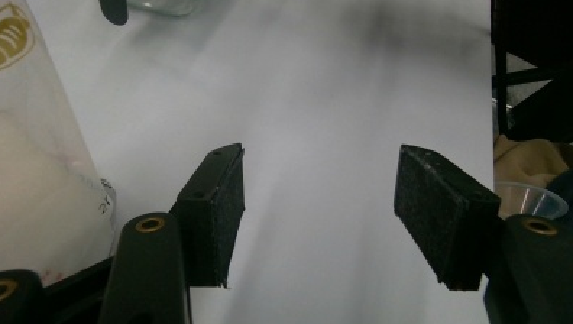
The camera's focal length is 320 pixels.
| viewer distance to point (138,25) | 0.226 m |
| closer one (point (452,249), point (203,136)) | point (452,249) |
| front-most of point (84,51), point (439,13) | point (84,51) |
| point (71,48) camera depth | 0.204 m |
